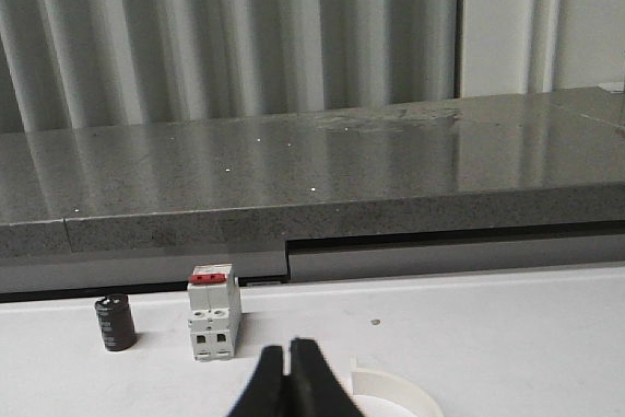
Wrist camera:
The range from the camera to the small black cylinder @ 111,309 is 0.493 meters.
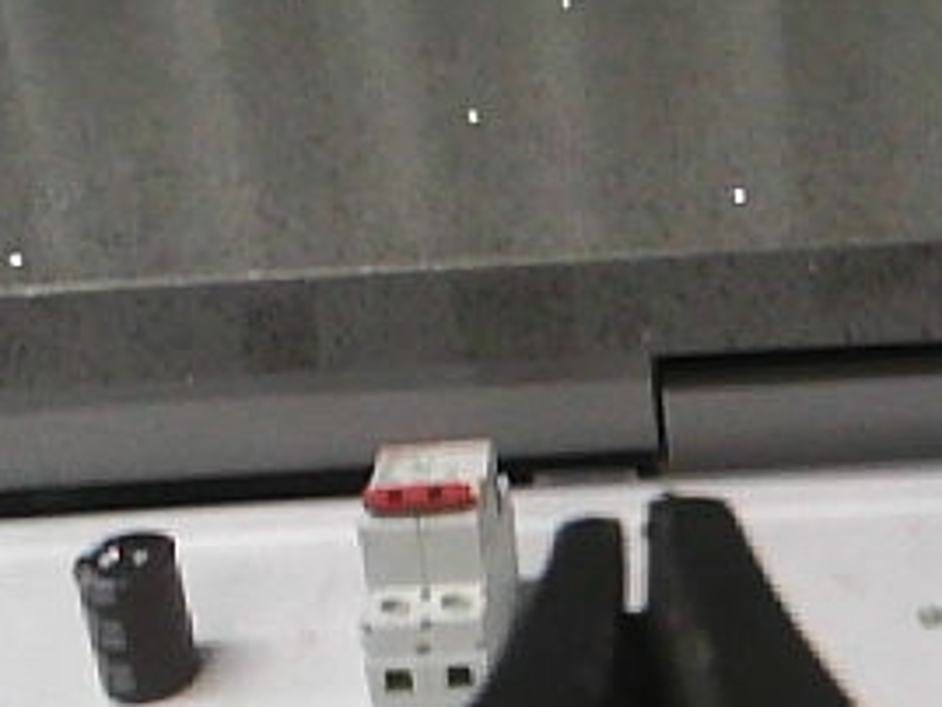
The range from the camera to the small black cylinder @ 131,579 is 0.519 meters.
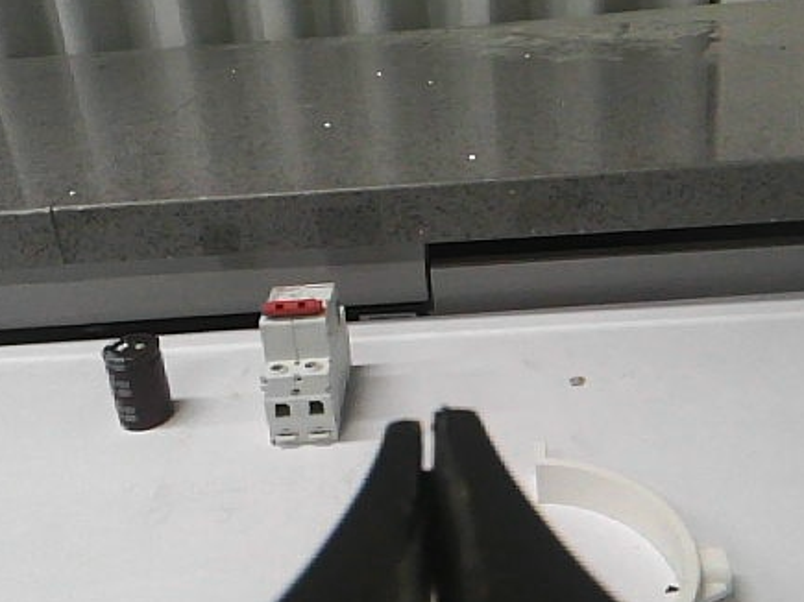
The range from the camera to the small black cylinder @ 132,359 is 0.493 meters.
